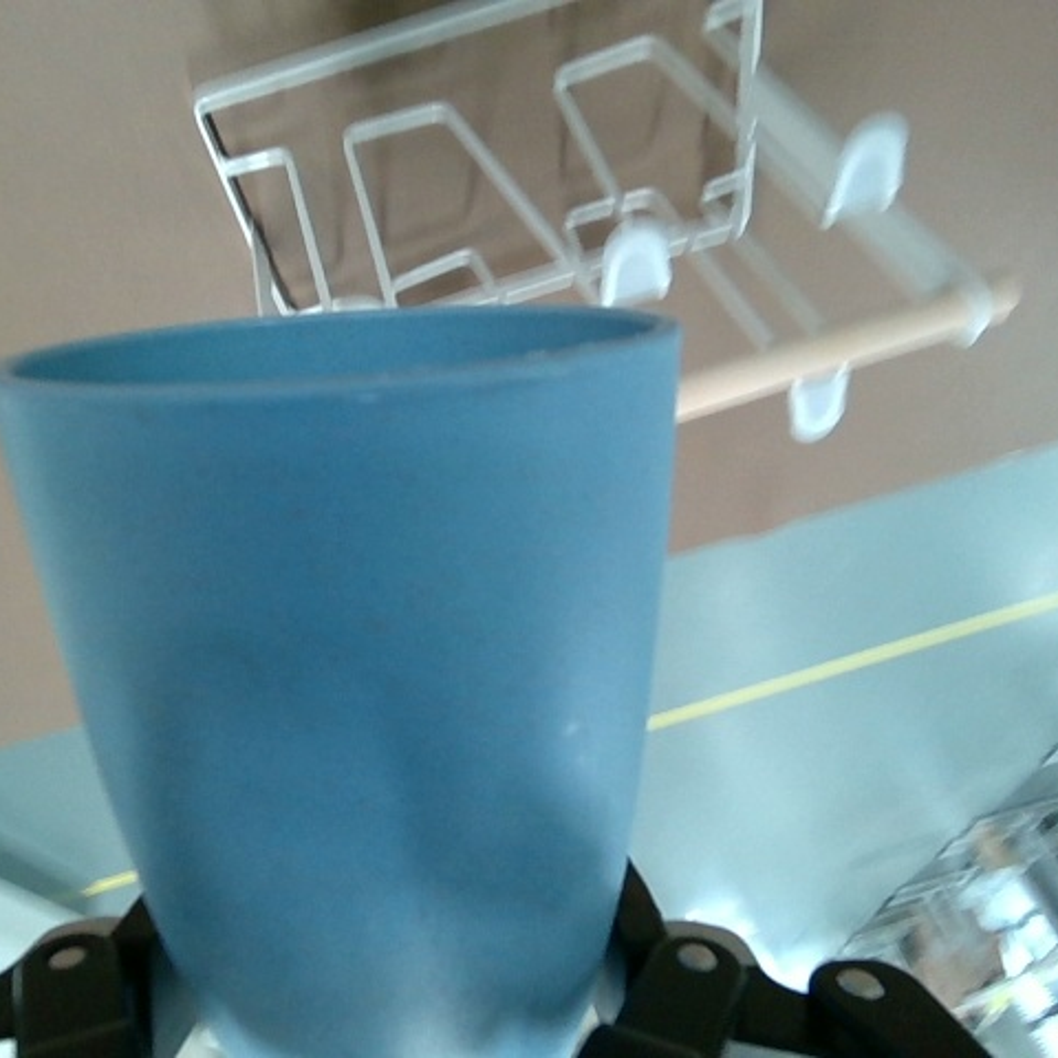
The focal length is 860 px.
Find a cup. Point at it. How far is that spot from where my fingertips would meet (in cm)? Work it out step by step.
Where the fingertips would meet: pixel (409, 861), depth: about 16.4 cm
Cup: pixel (351, 549), depth: about 7.3 cm
Ahead = object depth - fingertip depth = 7.3 - 16.4 = -9.1 cm
Right of the fingertips: about 0.1 cm
Down from the fingertips: about -6.1 cm
Total distance = sqrt(ahead^2 + right^2 + down^2) = sqrt((-9.1)^2 + 0.1^2 + (-6.1)^2) = 11.0 cm
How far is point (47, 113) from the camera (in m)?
0.33
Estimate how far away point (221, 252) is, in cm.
38.5
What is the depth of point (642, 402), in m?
0.08
